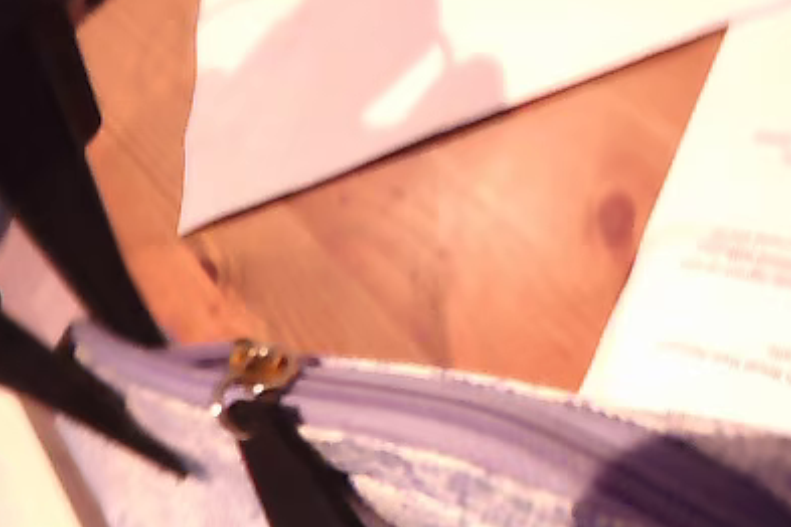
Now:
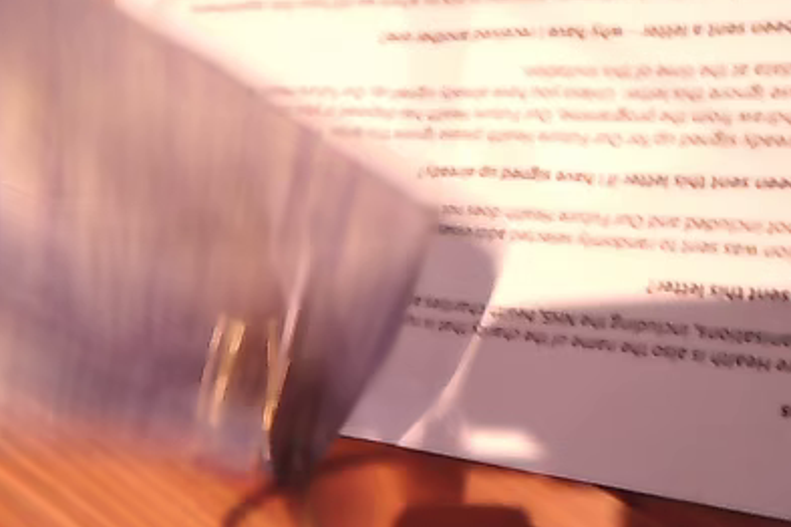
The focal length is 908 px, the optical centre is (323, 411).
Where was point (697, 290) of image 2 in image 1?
out of view
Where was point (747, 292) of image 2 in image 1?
out of view
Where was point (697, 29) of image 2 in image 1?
out of view
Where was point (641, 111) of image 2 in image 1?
out of view
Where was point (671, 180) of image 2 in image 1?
out of view
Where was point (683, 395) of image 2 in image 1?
out of view
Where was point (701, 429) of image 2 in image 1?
out of view
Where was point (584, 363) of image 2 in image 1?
out of view
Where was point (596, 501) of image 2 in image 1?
out of view
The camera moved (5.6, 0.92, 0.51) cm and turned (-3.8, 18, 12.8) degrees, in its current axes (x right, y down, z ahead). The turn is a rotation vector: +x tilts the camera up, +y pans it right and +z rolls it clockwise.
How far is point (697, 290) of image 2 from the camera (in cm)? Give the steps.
In image 1: out of view, so can't triangulate
Depth ≈ 17.3 cm
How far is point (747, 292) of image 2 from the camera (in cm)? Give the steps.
In image 1: out of view, so can't triangulate
Depth ≈ 16.9 cm
